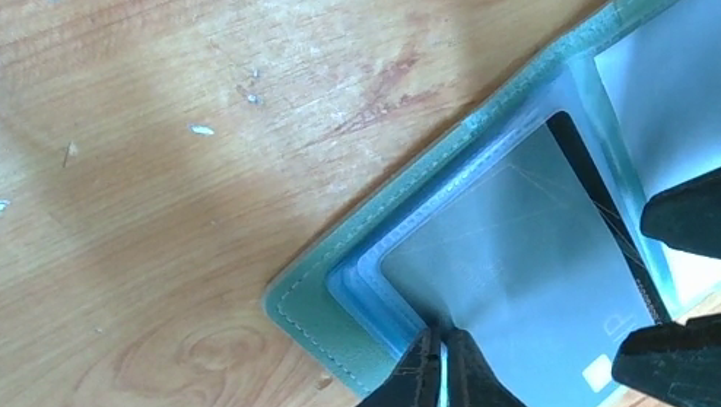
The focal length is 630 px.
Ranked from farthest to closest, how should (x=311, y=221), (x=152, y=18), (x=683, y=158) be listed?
(x=683, y=158) → (x=311, y=221) → (x=152, y=18)

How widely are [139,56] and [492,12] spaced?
6.9 centimetres

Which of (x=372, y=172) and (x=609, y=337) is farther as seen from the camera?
(x=609, y=337)

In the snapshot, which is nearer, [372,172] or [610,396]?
[372,172]

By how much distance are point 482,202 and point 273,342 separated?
0.056 m

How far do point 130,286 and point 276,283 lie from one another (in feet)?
0.090

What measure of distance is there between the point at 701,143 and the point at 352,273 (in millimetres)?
98

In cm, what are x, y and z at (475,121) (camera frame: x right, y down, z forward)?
(2.6, -1.8, 14.0)

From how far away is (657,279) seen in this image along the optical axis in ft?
0.544

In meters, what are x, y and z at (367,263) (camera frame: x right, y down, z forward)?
(0.002, 0.013, 0.136)

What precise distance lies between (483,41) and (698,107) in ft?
0.206

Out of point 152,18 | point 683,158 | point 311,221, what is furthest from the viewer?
point 683,158

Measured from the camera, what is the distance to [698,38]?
14.8 centimetres

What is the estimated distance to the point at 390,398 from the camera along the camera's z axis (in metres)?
0.097

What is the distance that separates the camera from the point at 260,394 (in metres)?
0.144

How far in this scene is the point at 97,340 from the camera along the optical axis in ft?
0.415

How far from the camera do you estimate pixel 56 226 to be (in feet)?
0.386

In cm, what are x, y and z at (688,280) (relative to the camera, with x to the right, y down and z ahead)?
(9.6, 2.2, 17.4)

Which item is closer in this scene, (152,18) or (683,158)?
(152,18)

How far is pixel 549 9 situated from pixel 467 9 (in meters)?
0.021

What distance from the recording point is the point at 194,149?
0.122 meters

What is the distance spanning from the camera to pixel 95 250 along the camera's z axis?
0.398 ft

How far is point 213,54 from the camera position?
118 mm
